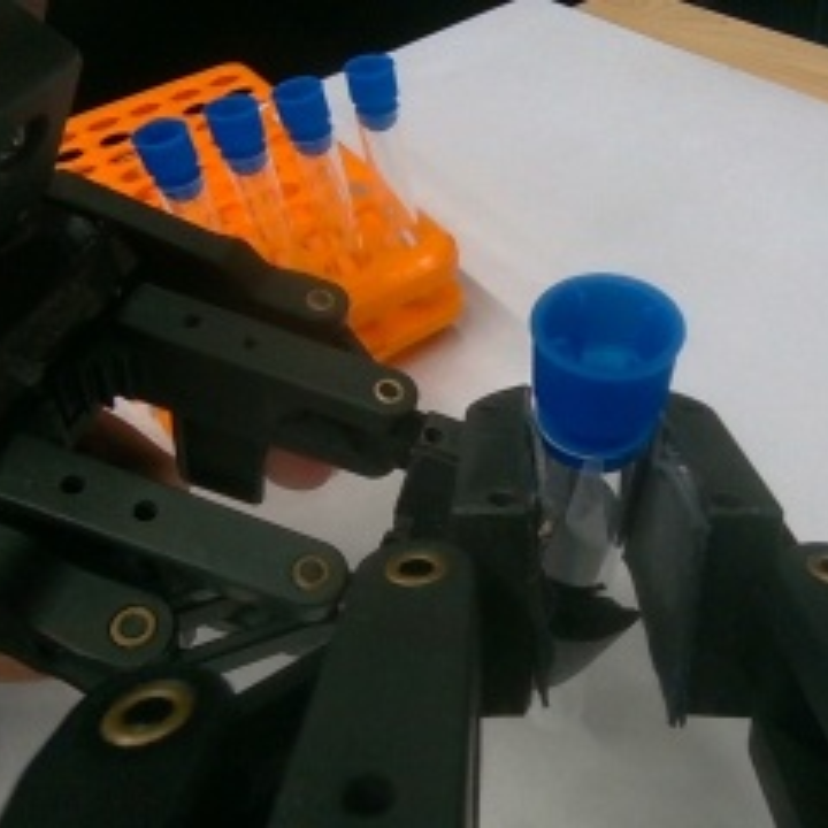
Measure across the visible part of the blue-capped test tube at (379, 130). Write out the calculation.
True span ≈ 6.7 cm
Edges: (368, 55), (397, 243)
Apparent span = √((397 − 368)² + (243 − 55)²) = 190 px
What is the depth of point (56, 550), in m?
0.102
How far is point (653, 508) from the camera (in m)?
0.087
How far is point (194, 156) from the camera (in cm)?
22.1
